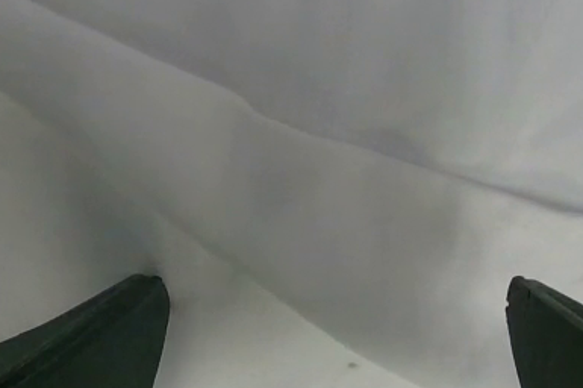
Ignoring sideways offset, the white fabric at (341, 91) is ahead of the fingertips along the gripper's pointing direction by 0.035 meters.
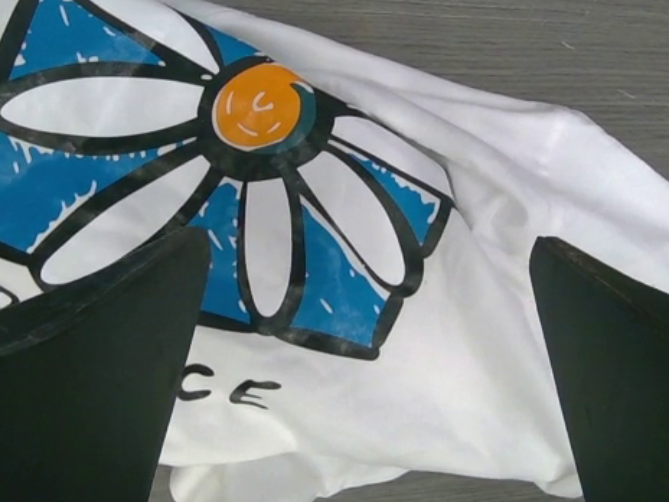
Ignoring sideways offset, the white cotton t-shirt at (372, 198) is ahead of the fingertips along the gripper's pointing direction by 0.082 meters.
